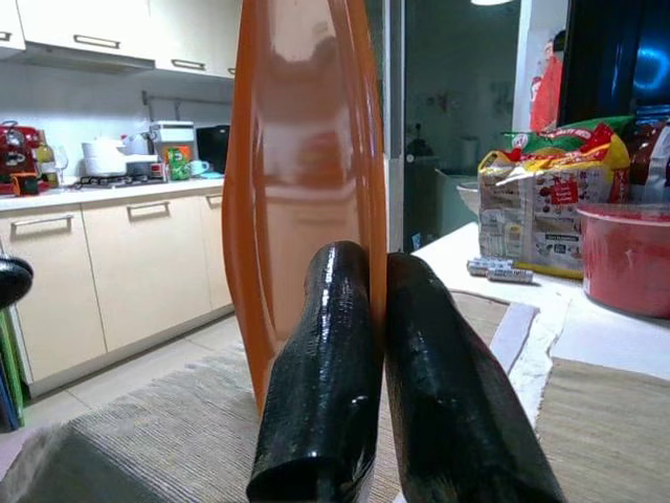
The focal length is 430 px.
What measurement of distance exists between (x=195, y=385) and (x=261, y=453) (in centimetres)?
23.1

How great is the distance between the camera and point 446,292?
7.5 centimetres

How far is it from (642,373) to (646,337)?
6.8cm

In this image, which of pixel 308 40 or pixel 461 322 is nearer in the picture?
pixel 461 322

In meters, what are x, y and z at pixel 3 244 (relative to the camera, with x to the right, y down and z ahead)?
(-0.996, -0.010, 1.260)

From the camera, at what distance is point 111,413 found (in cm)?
24.0

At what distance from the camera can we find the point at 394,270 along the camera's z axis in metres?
0.08

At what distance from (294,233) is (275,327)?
0.06 m

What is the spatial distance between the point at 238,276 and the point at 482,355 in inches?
6.80

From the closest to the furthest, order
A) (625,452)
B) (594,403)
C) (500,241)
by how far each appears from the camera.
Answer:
(625,452) → (594,403) → (500,241)

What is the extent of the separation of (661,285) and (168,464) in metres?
0.38

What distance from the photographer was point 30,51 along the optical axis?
1344 mm

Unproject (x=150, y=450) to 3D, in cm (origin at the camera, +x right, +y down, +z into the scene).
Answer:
(-9.2, 10.2, 21.0)

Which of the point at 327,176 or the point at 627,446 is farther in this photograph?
the point at 627,446

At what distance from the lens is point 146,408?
24.4 cm

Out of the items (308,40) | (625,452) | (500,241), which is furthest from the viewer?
(500,241)

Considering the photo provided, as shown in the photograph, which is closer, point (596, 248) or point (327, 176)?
point (327, 176)

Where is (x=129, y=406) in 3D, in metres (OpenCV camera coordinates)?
(-0.121, 0.094, 0.247)

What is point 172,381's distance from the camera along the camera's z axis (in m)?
0.27

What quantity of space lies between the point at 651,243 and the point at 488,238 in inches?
7.52

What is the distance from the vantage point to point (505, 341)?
0.31m

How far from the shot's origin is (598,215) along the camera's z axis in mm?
363

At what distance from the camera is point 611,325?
1.116 feet
